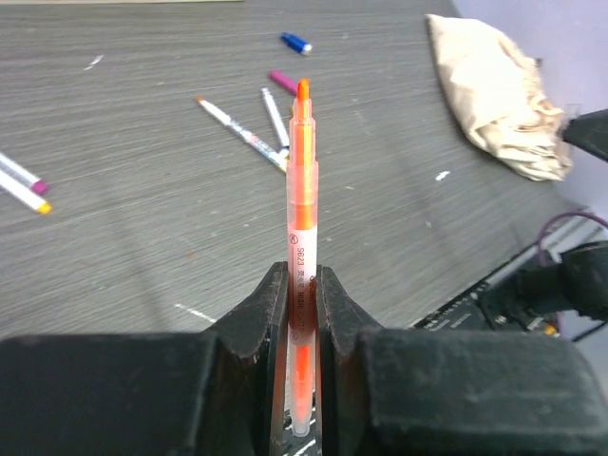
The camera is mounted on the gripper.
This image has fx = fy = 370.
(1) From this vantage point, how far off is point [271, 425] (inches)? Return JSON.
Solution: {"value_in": 3.3}
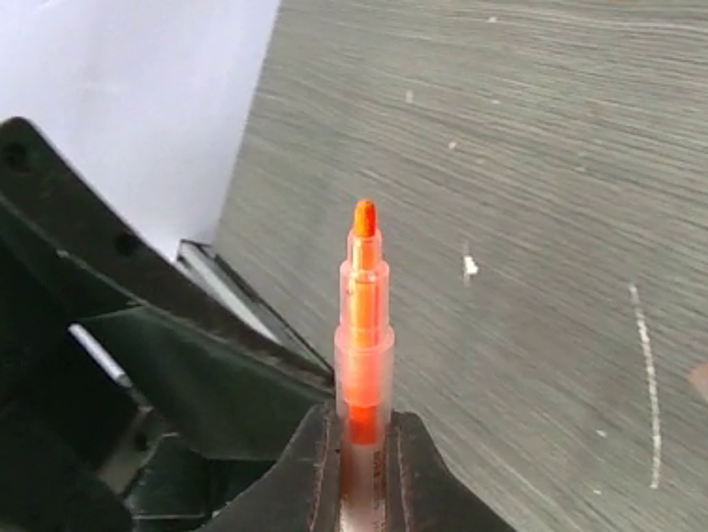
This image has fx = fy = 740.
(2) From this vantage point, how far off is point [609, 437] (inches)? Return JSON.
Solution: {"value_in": 11.2}
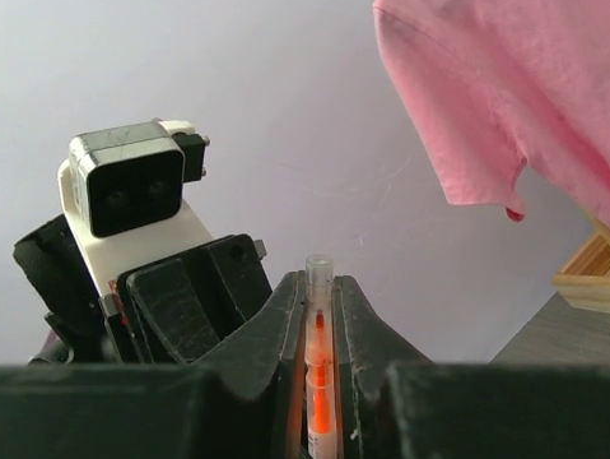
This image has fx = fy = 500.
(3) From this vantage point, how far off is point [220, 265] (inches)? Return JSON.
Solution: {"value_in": 8.7}
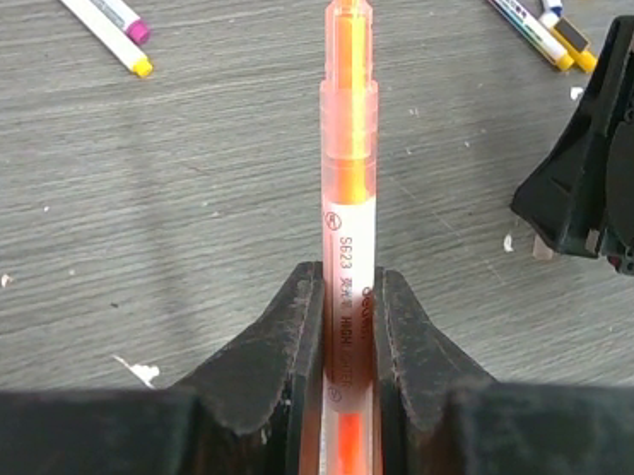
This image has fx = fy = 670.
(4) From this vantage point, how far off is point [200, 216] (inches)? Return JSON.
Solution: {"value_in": 12.2}
